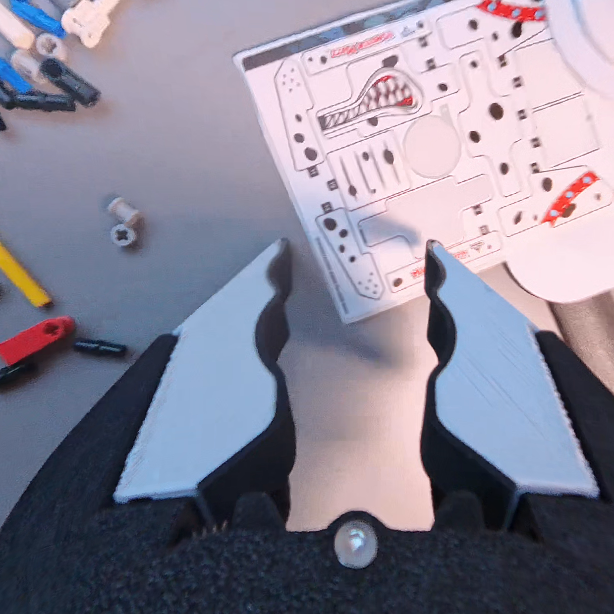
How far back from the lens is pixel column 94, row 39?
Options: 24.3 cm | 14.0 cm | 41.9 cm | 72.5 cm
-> 14.0 cm
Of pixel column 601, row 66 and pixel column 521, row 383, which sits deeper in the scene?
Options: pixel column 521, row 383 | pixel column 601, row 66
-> pixel column 601, row 66
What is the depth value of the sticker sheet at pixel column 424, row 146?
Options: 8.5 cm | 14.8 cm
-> 14.8 cm
